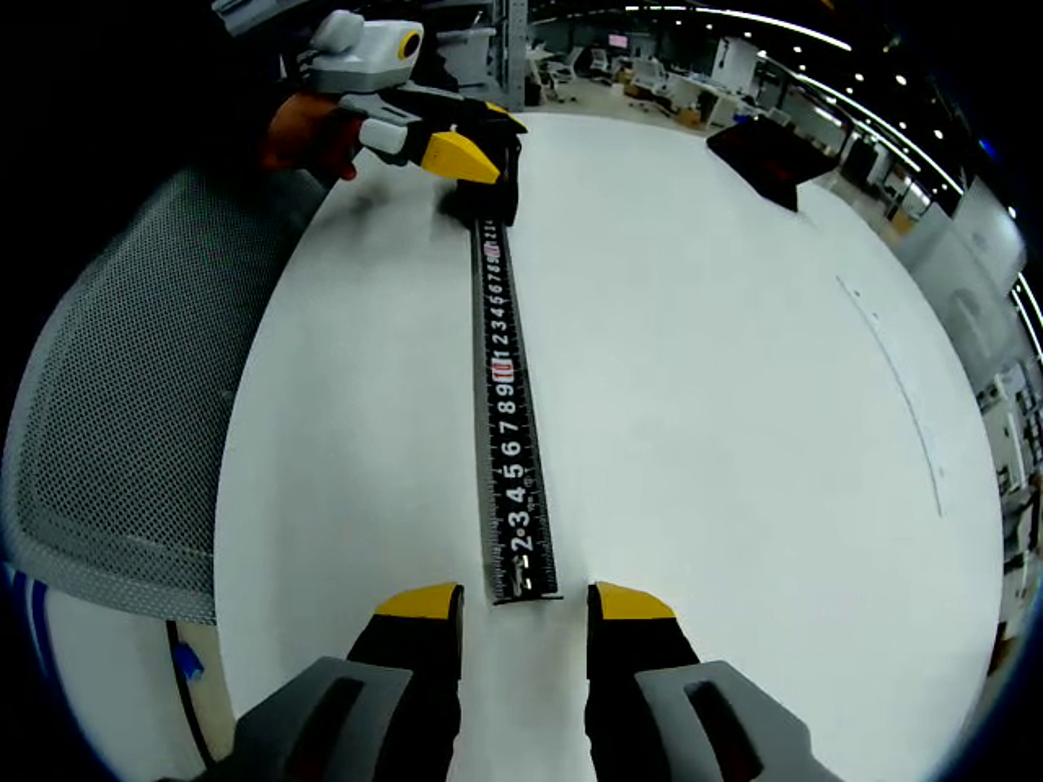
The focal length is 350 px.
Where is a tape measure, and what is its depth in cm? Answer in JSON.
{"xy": [515, 525], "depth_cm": 12.9}
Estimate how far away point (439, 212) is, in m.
0.25
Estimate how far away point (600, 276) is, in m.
0.21
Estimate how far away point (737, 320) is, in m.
0.20
